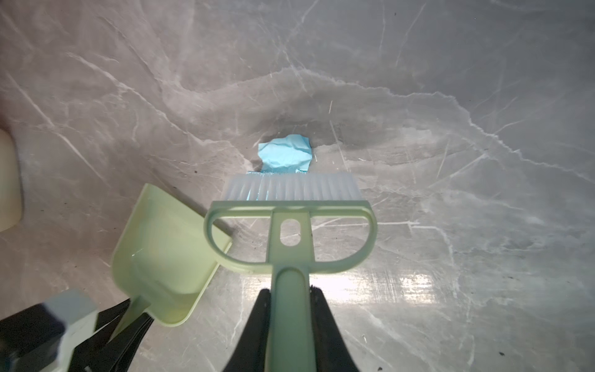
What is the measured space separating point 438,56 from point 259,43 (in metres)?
0.17

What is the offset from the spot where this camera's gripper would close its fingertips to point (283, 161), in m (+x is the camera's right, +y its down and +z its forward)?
(-0.006, -0.068, 0.122)

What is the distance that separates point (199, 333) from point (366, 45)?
0.37 metres

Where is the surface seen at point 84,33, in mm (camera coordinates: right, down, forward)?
(-292, -195, 295)

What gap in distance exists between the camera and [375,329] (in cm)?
20.8

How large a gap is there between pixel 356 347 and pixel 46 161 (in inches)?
20.94

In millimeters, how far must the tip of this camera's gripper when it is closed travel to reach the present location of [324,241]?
127

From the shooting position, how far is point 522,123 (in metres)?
0.16

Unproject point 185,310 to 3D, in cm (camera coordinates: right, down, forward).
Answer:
(-12.5, 14.6, 24.9)

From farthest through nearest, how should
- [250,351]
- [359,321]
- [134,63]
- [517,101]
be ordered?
[134,63] → [359,321] → [517,101] → [250,351]

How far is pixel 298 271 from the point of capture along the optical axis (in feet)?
0.29

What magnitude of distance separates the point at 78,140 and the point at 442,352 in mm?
524

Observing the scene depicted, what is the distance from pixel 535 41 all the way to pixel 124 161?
0.44 m

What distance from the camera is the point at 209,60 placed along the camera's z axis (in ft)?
0.78

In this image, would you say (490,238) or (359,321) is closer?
(490,238)

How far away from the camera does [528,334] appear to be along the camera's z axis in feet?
0.56

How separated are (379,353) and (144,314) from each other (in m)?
0.26

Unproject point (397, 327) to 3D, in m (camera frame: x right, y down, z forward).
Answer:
(0.103, 0.134, 0.201)

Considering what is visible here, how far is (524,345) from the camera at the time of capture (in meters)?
0.17

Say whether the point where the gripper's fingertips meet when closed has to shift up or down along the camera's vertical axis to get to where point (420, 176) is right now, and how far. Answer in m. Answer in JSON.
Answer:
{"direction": "up", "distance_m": 0.054}

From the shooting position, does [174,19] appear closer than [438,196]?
No

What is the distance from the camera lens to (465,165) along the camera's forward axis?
173 mm

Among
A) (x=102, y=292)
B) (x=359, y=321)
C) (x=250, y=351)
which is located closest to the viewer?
(x=250, y=351)

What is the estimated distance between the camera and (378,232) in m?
0.20

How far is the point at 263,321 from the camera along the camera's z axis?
0.07m

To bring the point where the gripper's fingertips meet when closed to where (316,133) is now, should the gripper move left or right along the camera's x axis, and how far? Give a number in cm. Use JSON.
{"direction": "right", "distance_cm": 2.7}

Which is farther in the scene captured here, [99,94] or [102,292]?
[102,292]
